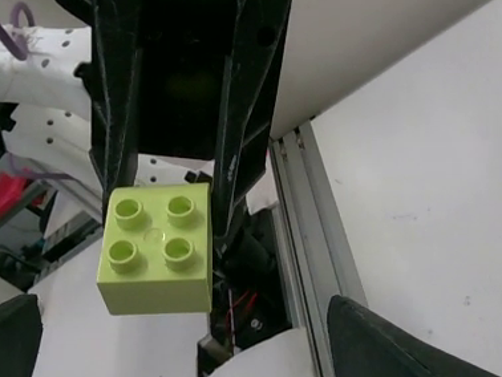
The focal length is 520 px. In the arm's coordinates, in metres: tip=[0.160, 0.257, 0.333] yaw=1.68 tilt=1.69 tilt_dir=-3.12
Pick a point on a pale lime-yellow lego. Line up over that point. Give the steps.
Pale lime-yellow lego: pixel (154, 270)
Going straight down, the gripper lands at: (182, 306)
Gap right in the image ≈ -0.001 m
Gap up in the image ≈ 0.006 m
Image right, in the arm's axes = (cos(yaw), sin(yaw)) = (cos(1.68), sin(1.68)) = (-0.109, 0.994)
Image up, in the arm's axes = (-sin(yaw), cos(yaw)) = (-0.994, -0.109)
Move = gap right * image right + gap up * image up = -0.001 * (-0.109, 0.994) + 0.006 * (-0.994, -0.109) = (-0.006, -0.002) m
Goal = tip + move = (0.160, 0.257) + (-0.006, -0.002) = (0.154, 0.255) m
Length of the move = sqrt((-0.006)^2 + (-0.002)^2) = 0.006 m
Lined up already (within 0.02 m)? 0.006 < 0.02, so yes
